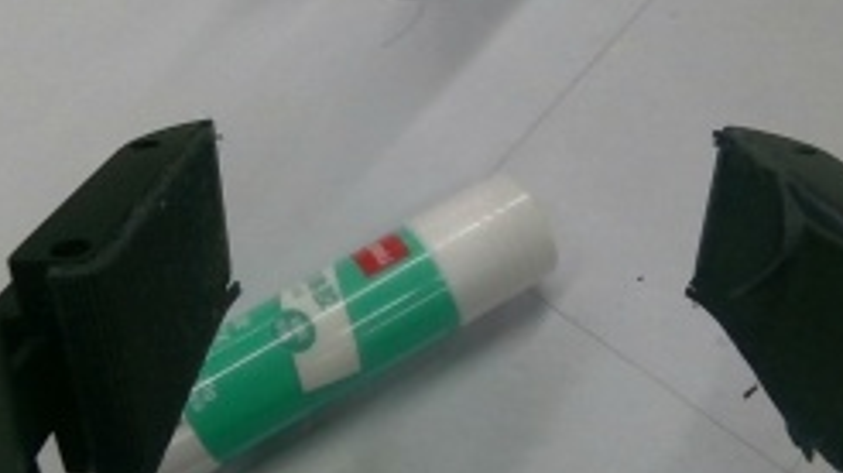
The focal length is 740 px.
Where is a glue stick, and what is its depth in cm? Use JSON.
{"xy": [457, 262], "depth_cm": 15.3}
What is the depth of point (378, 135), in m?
0.195
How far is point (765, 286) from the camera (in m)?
0.096
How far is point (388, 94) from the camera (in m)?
0.202
